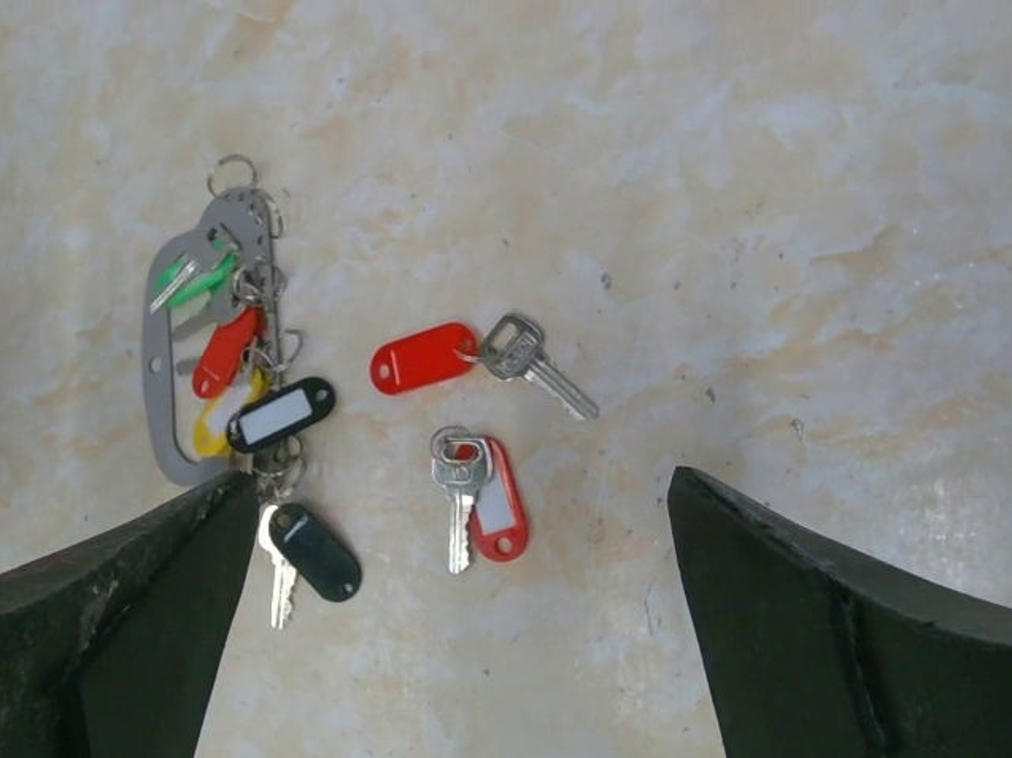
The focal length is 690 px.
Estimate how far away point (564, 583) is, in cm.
25.1
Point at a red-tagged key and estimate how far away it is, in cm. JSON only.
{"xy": [418, 361], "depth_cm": 27.9}
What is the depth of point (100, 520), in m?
0.34
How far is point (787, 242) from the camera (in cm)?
23.5
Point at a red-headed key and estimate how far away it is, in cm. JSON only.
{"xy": [498, 525], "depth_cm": 26.2}
